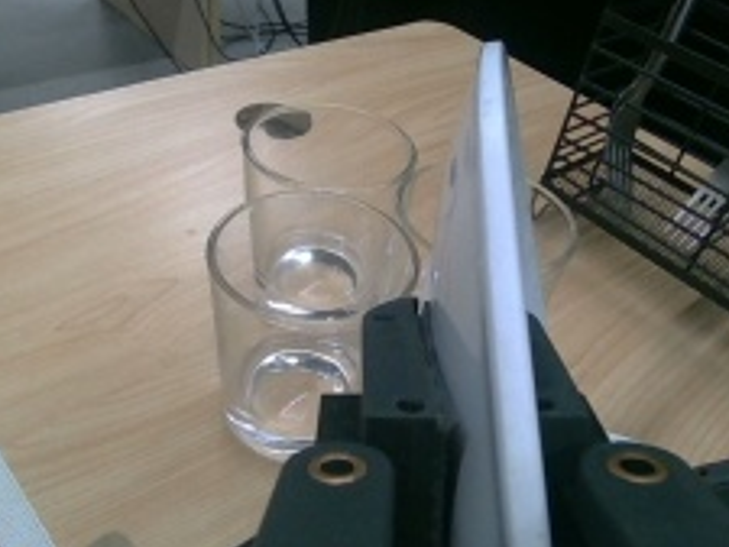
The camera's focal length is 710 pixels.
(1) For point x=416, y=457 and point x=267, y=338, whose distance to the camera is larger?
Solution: point x=267, y=338
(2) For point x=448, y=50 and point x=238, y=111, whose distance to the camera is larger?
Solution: point x=448, y=50
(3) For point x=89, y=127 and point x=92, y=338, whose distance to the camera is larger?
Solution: point x=89, y=127
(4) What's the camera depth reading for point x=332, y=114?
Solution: around 323 mm
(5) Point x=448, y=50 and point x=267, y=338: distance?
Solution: around 448 mm
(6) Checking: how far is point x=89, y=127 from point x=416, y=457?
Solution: around 414 mm
